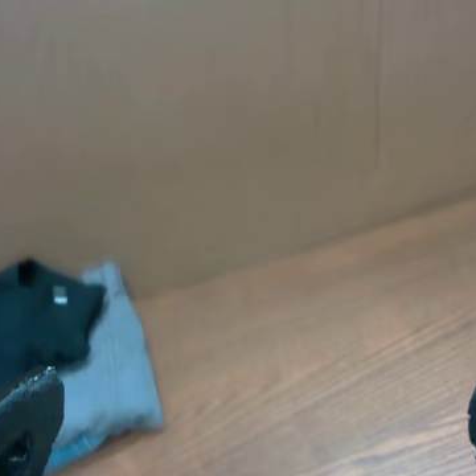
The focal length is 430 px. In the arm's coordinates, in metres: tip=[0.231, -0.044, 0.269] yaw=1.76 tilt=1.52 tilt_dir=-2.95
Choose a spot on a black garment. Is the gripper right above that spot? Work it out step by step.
Black garment: pixel (5, 329)
Where the gripper would land: below the image
Error right in the image ~ -0.303 m
Error up in the image ~ 0.274 m
Image right, in the arm's axes = (cos(yaw), sin(yaw)) = (cos(1.76), sin(1.76)) = (-0.188, 0.982)
Image up, in the arm's axes = (-sin(yaw), cos(yaw)) = (-0.982, -0.188)
Move = error right * image right + error up * image up = -0.303 * (-0.188, 0.982) + 0.274 * (-0.982, -0.188) = (-0.212, -0.349) m
New position = tip + move = (0.231, -0.044) + (-0.212, -0.349) = (0.019, -0.393) m
Length of the move = sqrt((-0.212)**2 + (-0.349)**2) = 0.408 m
Lined up (within 0.02 m)? 0.408 >= 0.02, so no
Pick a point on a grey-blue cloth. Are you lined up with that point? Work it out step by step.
Grey-blue cloth: pixel (114, 407)
Where the gripper would land: below the image
Error right in the image ~ -0.188 m
Error up in the image ~ 0.218 m
Image right, in the arm's axes = (cos(yaw), sin(yaw)) = (cos(1.76), sin(1.76)) = (-0.188, 0.982)
Image up, in the arm's axes = (-sin(yaw), cos(yaw)) = (-0.982, -0.188)
Move = error right * image right + error up * image up = -0.188 * (-0.188, 0.982) + 0.218 * (-0.982, -0.188) = (-0.179, -0.226) m
New position = tip + move = (0.231, -0.044) + (-0.179, -0.226) = (0.052, -0.270) m
Length of the move = sqrt((-0.179)**2 + (-0.226)**2) = 0.288 m
Lined up (within 0.02 m)? 0.288 >= 0.02, so no
